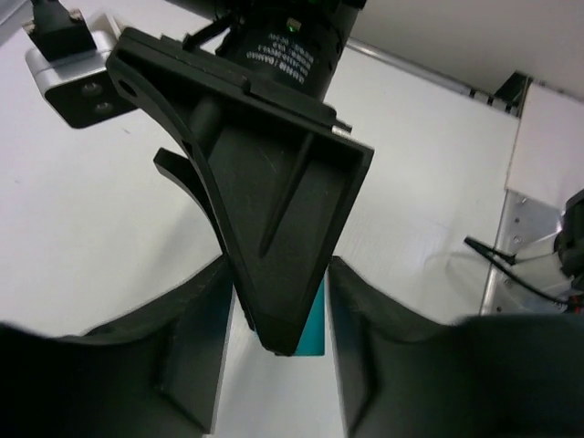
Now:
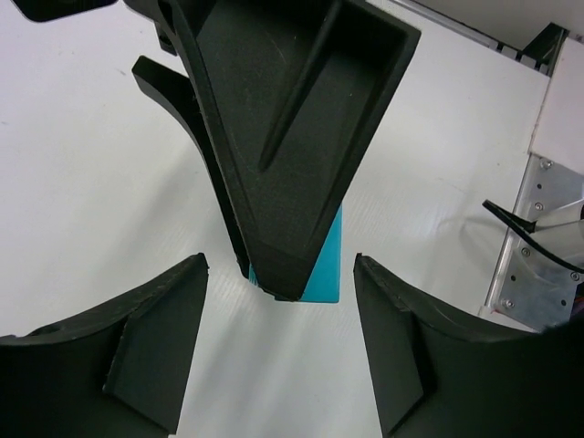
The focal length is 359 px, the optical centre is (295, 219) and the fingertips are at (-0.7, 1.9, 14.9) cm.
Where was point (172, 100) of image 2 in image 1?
[186, 182]
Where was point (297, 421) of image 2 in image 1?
out of view
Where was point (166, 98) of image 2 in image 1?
[180, 180]
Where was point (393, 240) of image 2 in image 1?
[383, 276]
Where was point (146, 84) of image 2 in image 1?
[164, 170]
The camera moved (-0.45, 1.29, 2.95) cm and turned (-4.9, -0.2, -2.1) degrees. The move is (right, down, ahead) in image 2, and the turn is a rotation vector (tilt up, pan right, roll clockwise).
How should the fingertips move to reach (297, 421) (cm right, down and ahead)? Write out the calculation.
In image 1: out of view, so can't triangulate
Estimated depth ≈ 33.2 cm
Right of the camera ≈ 0.2 cm
Down from the camera ≈ 18.9 cm
From the fingertips = (right, down, depth) - fingertips = (0.2, 18.9, 33.2) - (-0.7, 1.9, 14.9) = (0.9, 17.0, 18.3) cm
Between the fingers? no
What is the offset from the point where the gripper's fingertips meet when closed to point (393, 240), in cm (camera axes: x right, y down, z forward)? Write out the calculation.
In image 1: (383, 276)
Lens distortion: small
Corrected for the turn = (383, 276) rotated by (4.9, 0.2, 2.1) degrees = (382, 248)
Disparity in x = 382 - 393 = -11 px
Pixels from centre = 382 - 295 = 87 px
Depth = (focal length · move right - pixels from centre · move ahead) / disparity = (359 · (-0.45) - 87 · 2.95) / (-11) = (-161.55 - 256.65) / (-11) = -418.2 / (-11) = 38.0 cm
Right of the camera = (x - centre x) · depth / focal length = (393 - 295) · 38.0 / 359 = 10.4 cm
Down from the camera = (y - centre y) · depth / focal length = (240 - 219) · 38.0 / 359 = 2.2 cm
From the fingertips = (right, down, depth) - fingertips = (10.4, 2.2, 38.0) - (-0.7, 1.9, 14.9) = (11.1, 0.3, 23.1) cm
Between the fingers? no
